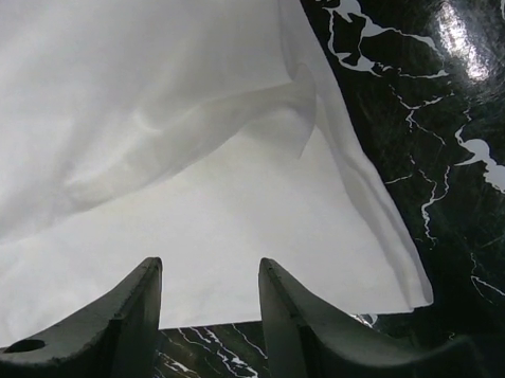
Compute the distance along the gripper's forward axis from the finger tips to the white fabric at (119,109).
About 7.4 centimetres
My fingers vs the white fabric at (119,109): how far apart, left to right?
4.1 centimetres to the left
